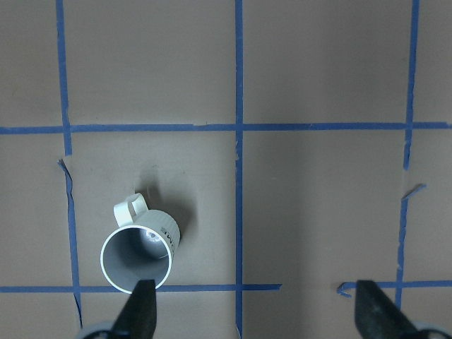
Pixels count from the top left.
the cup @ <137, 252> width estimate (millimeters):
78
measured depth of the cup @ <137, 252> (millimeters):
449
